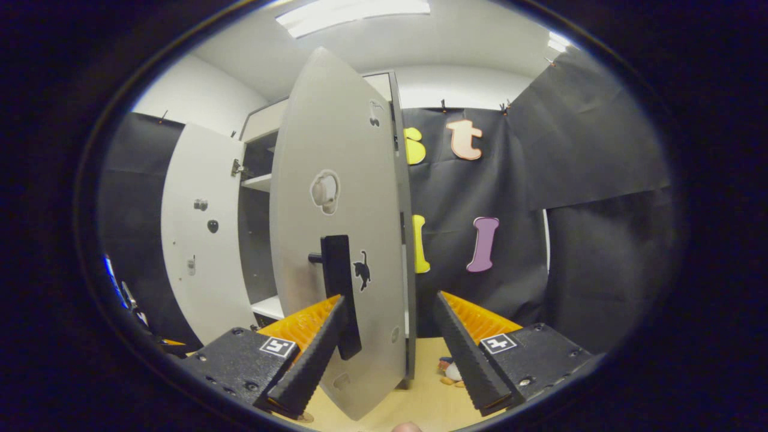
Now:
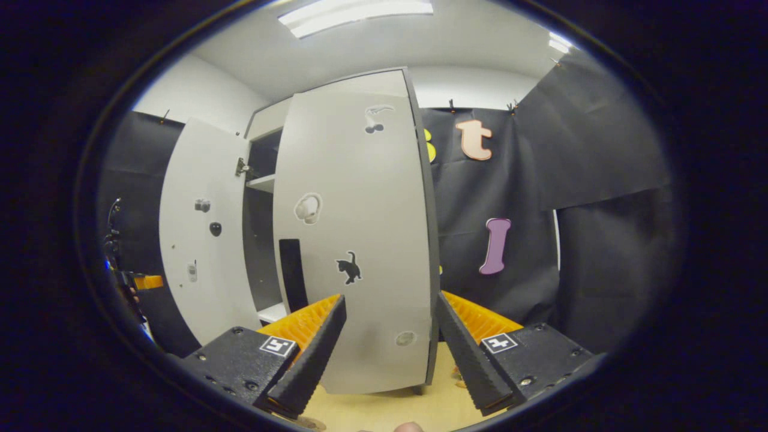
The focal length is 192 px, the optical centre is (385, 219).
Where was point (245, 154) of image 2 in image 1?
[240, 155]
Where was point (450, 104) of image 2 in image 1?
[442, 104]
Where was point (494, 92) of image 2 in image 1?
[488, 91]
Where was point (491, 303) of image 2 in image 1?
[482, 302]
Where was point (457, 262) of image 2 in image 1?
[444, 260]
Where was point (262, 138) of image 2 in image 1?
[256, 140]
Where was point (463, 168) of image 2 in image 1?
[452, 167]
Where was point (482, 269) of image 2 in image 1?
[470, 266]
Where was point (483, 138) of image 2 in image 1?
[474, 138]
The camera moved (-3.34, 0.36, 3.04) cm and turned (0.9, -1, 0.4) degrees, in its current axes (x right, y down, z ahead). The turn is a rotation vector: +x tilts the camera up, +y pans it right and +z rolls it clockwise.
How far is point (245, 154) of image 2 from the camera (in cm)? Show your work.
Match in image 1: (240, 155)
Lens distortion: too large to triangulate
Depth by eye ≈ 42.1 cm
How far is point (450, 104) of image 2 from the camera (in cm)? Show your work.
Match in image 1: (442, 104)
Lens distortion: too large to triangulate
Depth by eye ≈ 95.6 cm
